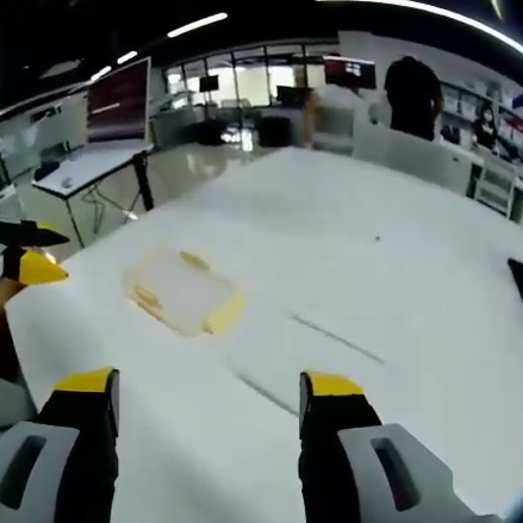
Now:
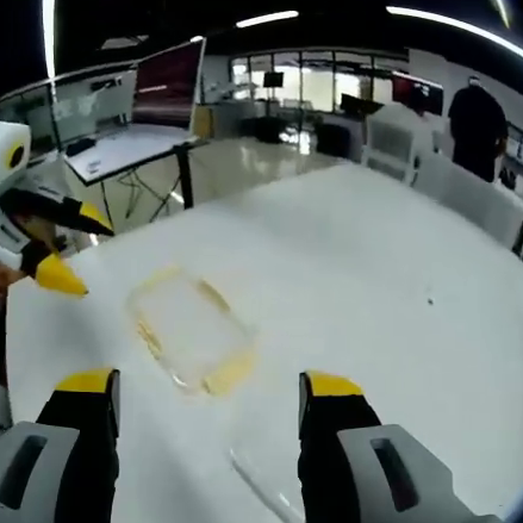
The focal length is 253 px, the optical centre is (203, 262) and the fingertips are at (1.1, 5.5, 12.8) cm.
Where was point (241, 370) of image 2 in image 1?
[232, 313]
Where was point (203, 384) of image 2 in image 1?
[201, 327]
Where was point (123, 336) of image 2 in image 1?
[124, 308]
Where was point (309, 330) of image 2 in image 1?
[282, 278]
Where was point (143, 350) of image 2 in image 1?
[145, 315]
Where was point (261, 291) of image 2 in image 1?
[235, 254]
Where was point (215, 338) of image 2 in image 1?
[204, 294]
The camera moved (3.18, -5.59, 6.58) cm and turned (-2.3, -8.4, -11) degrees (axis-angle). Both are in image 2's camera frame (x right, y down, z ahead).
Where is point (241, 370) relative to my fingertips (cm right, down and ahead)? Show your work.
Same point in image 1: (232, 313)
Lens distortion: too large to triangulate
Depth by eye: about 25.4 cm
Right of the camera: about 4.1 cm
Down from the camera: about 11.8 cm
From the fingertips = (right, down, depth) - fingertips = (4.1, 11.8, 25.4) - (1.1, 5.5, 12.8) = (3.0, 6.3, 12.6) cm
Between the fingers? no
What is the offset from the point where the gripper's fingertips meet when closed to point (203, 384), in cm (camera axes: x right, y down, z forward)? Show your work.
Same point in image 1: (201, 327)
Lens distortion: too large to triangulate
Depth by eye: about 24.6 cm
Right of the camera: about -0.1 cm
Down from the camera: about 13.0 cm
From the fingertips = (right, down, depth) - fingertips = (-0.1, 13.0, 24.6) - (1.1, 5.5, 12.8) = (-1.2, 7.5, 11.8) cm
Between the fingers? no
